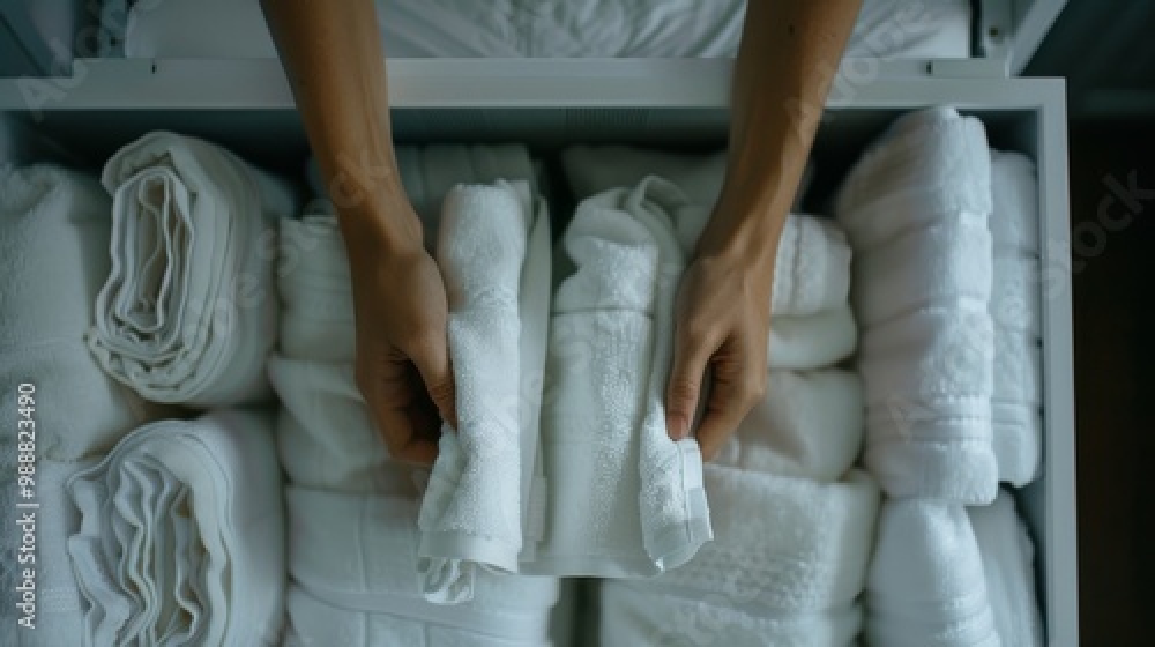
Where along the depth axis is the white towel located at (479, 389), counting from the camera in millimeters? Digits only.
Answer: 763
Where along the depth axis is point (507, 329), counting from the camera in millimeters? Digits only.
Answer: 782
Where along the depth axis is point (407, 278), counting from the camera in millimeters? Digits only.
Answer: 782
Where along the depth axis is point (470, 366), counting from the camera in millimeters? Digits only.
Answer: 768
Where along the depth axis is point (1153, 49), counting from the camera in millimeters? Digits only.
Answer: 981
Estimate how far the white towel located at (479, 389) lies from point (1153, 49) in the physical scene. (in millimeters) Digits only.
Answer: 626
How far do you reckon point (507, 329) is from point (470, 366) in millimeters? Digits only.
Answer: 35
